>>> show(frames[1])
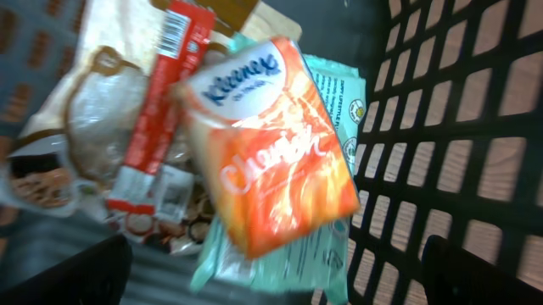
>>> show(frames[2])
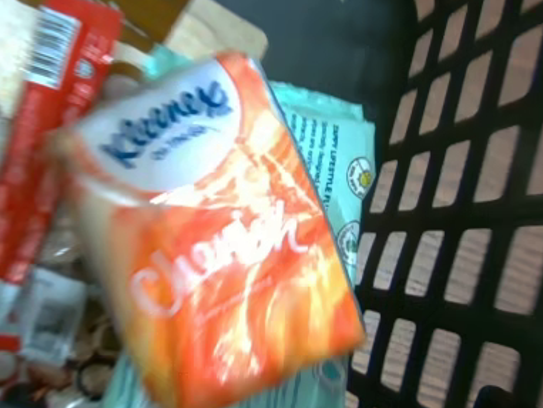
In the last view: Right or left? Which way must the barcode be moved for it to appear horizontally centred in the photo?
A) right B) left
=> A) right
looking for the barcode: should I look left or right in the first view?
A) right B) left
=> B) left
